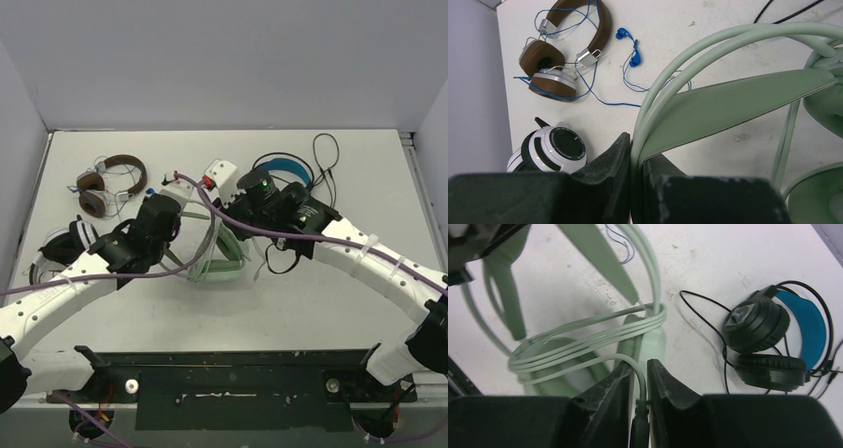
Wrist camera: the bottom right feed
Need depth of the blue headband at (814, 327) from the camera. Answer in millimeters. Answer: The depth is 383mm.
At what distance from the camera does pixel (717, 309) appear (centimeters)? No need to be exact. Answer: I'd say 39cm.
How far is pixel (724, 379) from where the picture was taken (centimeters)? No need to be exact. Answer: Approximately 39cm.
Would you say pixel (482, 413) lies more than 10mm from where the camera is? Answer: yes
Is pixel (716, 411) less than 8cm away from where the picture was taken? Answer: yes
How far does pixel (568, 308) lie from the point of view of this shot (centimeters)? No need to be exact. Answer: 35cm.
